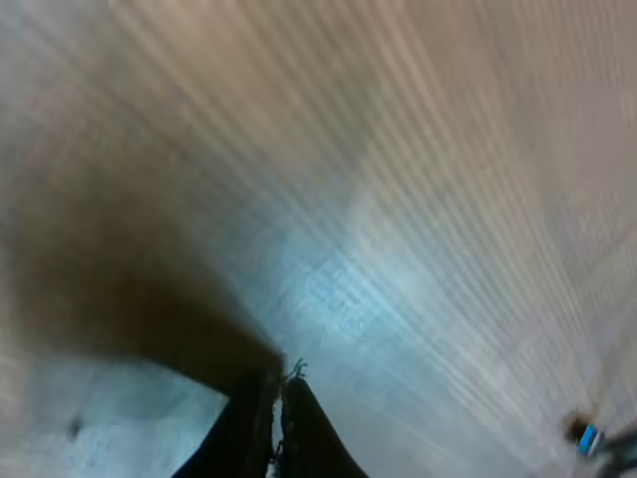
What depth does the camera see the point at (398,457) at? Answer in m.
Roughly 0.143 m.

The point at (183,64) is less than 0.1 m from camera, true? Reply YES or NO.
YES.

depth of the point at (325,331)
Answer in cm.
9.9 cm, roughly.

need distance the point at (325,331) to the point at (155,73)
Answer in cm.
6.5 cm or so.

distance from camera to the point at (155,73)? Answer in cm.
Close to 5.9 cm.

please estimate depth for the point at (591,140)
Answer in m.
Looks like 0.118 m.

